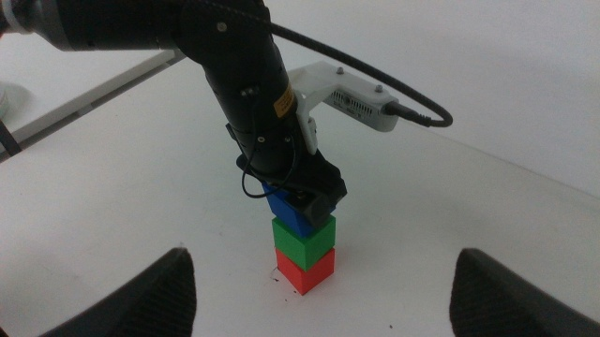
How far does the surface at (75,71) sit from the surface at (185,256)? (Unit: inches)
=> 34.7 in
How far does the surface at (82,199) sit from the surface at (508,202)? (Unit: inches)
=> 24.2 in
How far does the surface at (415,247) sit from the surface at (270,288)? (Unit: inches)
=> 7.8 in
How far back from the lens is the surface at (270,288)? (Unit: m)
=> 0.512 m
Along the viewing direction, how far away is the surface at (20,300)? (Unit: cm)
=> 50.2 cm
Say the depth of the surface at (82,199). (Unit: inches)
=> 24.2 in
